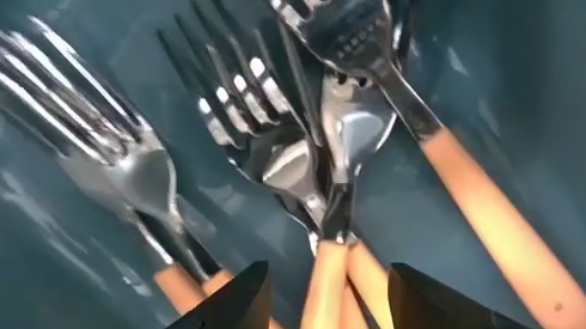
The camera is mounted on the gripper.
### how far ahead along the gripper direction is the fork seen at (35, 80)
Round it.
3 cm.

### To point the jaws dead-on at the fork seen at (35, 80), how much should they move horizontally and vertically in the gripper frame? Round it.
Left: 9 cm, then up: 5 cm.

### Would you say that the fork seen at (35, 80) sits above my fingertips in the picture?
Yes.

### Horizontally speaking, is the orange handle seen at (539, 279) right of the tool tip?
Yes.

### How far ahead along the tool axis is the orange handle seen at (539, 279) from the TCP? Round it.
2 cm.

